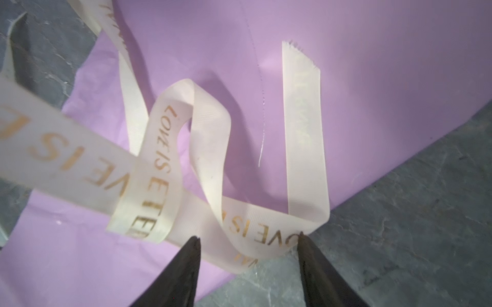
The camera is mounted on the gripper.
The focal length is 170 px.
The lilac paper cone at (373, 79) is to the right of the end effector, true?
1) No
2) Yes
2

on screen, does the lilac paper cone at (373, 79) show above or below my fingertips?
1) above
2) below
1

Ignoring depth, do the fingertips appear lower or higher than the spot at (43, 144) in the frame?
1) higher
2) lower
2

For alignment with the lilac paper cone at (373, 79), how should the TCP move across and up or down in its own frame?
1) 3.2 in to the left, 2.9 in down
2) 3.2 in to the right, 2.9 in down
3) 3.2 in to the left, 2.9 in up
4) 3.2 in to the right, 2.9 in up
4

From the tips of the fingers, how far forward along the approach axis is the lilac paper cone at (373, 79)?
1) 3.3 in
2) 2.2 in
2

